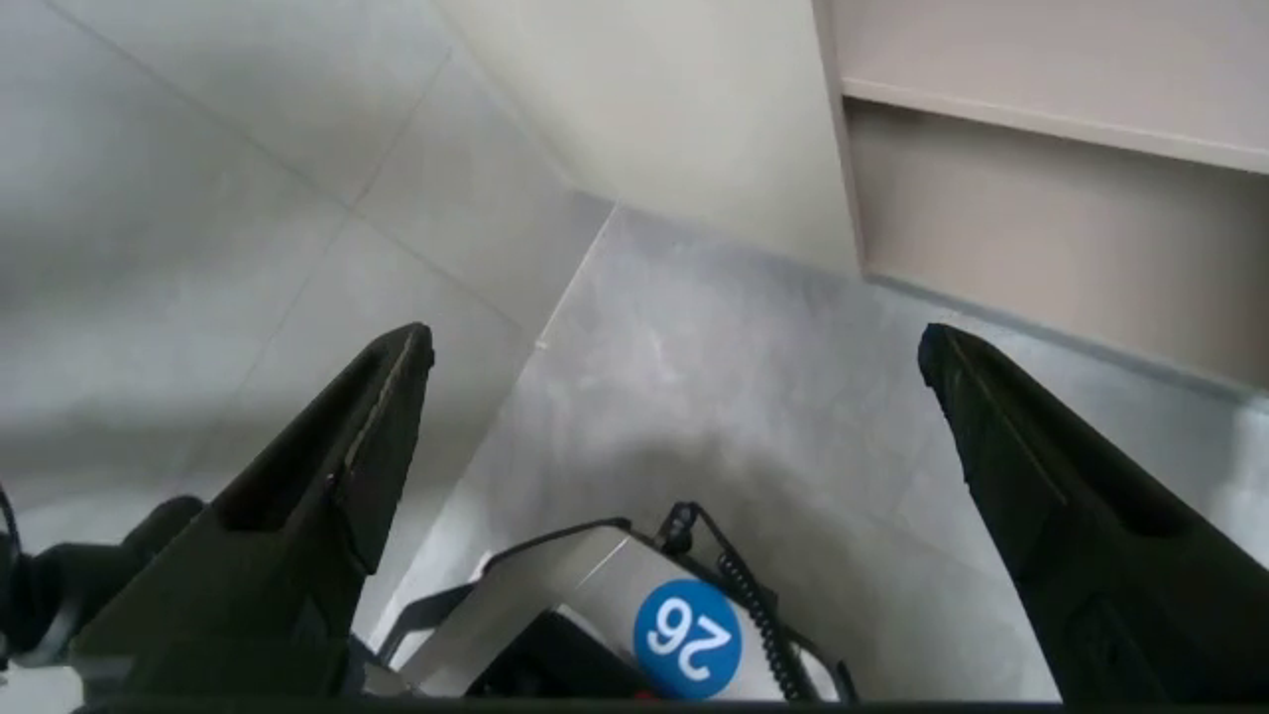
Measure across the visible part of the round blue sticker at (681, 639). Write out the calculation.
Real span ≈ 9.3 cm
Edges: (633, 639), (740, 639)
Span in the image = 740 − 633 = 107 px
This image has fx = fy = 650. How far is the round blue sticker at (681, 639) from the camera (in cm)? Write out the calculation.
Distance = focal length × real span / span in the image = 650 × 9.3 / 107 = 56.5 cm
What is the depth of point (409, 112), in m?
0.676
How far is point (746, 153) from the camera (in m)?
0.580
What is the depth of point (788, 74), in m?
0.448
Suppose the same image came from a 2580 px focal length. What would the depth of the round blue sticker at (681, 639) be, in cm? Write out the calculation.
Distance = focal length × real span / span in the image = 2580 × 9.3 / 107 = 224.2 cm
